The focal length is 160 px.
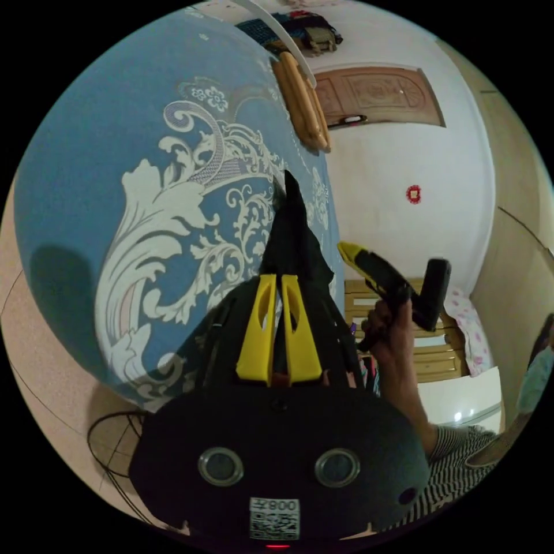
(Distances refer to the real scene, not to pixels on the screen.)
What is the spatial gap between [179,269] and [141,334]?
52 mm

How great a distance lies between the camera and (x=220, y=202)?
0.14 meters

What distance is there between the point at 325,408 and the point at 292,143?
1.682ft

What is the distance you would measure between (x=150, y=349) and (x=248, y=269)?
4.99 inches

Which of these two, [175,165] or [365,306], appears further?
[365,306]

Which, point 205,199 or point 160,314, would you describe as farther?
point 205,199

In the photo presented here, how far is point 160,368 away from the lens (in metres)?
0.08

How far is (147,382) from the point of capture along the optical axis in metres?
0.07

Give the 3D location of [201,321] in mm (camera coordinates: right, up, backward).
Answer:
(-62, -31, -120)

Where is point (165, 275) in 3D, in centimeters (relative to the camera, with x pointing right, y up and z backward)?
(-7.6, 0.5, -9.4)

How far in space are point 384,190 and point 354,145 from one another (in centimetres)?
73.1

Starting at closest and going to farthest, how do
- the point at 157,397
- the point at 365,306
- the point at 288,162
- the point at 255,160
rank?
the point at 157,397 < the point at 255,160 < the point at 288,162 < the point at 365,306

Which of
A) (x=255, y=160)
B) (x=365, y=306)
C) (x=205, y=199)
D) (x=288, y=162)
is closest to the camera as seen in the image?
(x=205, y=199)

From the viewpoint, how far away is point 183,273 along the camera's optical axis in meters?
0.11

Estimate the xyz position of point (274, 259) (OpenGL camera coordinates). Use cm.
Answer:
(-0.5, 3.3, -23.4)

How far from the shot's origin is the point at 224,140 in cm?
13.7

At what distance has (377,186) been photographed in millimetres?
1783

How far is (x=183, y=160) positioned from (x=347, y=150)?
2481mm

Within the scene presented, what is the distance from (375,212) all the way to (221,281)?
2.62 m

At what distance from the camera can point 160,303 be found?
0.09 m

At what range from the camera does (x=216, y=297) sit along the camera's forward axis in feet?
0.45

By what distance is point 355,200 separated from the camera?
2.04 meters

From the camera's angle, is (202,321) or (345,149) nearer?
(202,321)
